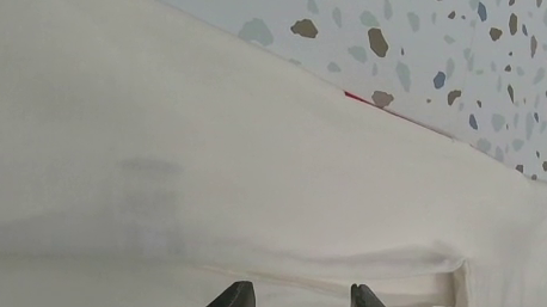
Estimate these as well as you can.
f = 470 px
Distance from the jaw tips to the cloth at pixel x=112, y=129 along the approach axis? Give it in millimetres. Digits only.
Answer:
96
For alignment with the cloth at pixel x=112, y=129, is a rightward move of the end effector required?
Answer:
No.
